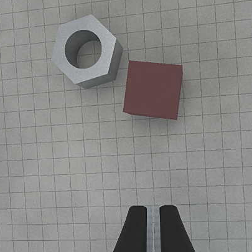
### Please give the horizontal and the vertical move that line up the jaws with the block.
The move is 0.0 cm right and 2.2 cm up.

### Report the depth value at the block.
I'd say 13.7 cm.

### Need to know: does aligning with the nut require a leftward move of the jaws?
Yes.

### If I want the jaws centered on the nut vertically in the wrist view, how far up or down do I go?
Jog 3.8 cm up.

